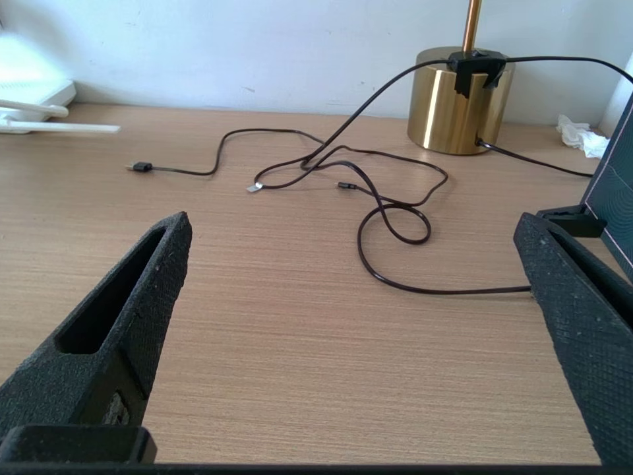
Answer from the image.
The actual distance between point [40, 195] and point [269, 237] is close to 0.261 meters.
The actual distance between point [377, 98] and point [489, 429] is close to 0.479 meters.
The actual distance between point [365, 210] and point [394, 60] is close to 0.266 meters.
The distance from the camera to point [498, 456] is 0.246 meters.
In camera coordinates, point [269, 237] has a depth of 0.404 meters.
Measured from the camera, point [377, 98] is 0.613 meters away.
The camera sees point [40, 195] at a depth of 0.454 meters.
